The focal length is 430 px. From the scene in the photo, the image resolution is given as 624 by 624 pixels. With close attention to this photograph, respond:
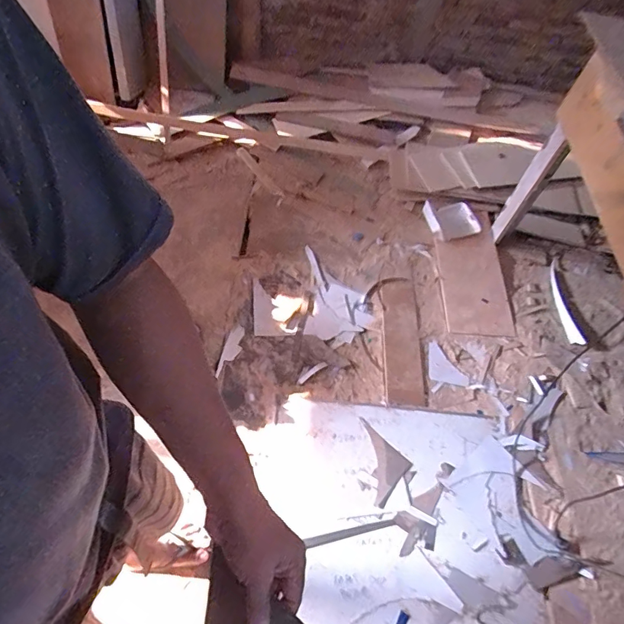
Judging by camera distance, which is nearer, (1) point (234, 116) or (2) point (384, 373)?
(2) point (384, 373)

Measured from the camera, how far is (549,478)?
1.326 metres

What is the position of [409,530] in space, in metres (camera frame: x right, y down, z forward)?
(0.278, 0.619, 1.227)

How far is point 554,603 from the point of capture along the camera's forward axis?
3.753ft

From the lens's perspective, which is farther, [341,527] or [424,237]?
[424,237]

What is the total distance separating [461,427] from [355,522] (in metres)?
0.464

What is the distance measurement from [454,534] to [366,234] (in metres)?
1.122

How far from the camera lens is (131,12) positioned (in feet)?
5.704

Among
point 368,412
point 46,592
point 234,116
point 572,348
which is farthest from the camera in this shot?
point 234,116

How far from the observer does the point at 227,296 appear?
1.637 meters

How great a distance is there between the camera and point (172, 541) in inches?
44.46

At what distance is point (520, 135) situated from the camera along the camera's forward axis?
1.997m

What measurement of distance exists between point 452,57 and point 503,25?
0.259 meters

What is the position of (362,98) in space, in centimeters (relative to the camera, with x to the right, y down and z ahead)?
(24.8, -105.6, 214.1)

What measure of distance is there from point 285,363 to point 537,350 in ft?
2.964

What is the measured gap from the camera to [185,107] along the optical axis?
2.067m

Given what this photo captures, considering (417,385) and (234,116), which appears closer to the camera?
(417,385)

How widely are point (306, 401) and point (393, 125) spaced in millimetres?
1401

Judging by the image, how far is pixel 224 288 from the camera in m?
1.655

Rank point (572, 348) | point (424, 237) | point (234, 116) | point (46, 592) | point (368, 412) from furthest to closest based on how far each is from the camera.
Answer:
point (234, 116)
point (424, 237)
point (572, 348)
point (368, 412)
point (46, 592)

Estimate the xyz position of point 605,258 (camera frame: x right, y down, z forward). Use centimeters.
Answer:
(120.4, -22.0, 177.7)

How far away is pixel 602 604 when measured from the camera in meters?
1.161

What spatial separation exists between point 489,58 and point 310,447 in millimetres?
2118
